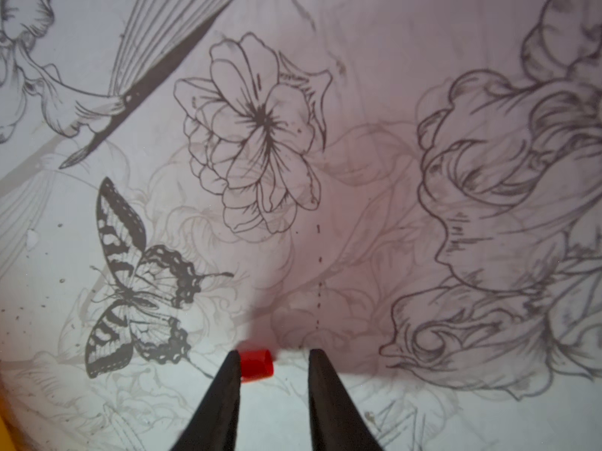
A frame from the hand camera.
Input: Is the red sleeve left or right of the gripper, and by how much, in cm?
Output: I'd say 0.8cm to the left.
